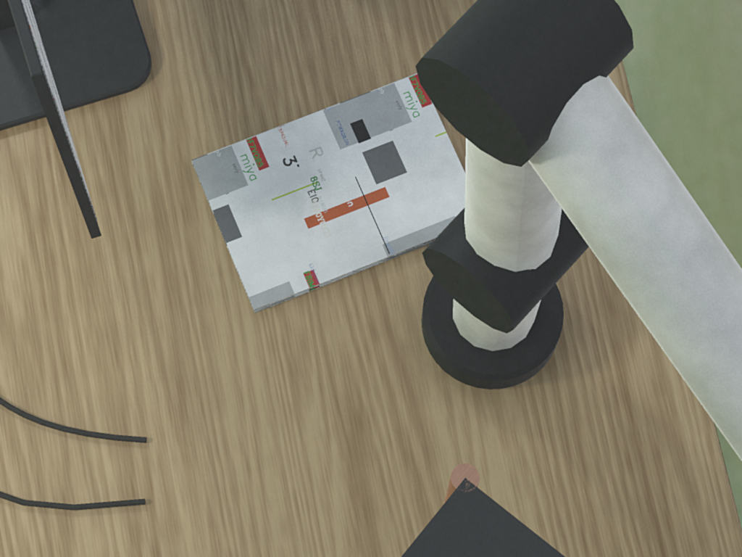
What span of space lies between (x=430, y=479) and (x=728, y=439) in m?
0.415

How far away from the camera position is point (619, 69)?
5.544 ft

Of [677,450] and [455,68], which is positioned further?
[677,450]

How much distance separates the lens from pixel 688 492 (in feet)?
5.197

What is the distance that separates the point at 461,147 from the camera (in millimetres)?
1667

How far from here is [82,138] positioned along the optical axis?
1.666m

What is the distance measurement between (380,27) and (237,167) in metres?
0.174

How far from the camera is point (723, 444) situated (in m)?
2.402

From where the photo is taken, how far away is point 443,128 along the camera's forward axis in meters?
1.662

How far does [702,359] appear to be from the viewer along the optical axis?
3.851 feet

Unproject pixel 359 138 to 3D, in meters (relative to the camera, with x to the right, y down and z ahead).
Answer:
(-0.009, -0.114, 1.659)

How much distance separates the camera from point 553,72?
1.112 meters

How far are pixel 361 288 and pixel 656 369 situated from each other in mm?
244

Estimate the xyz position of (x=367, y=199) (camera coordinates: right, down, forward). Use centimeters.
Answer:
(-0.3, -6.4, 164.3)

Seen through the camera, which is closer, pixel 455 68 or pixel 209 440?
pixel 455 68

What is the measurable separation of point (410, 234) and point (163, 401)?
238 millimetres

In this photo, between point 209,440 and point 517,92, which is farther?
point 209,440
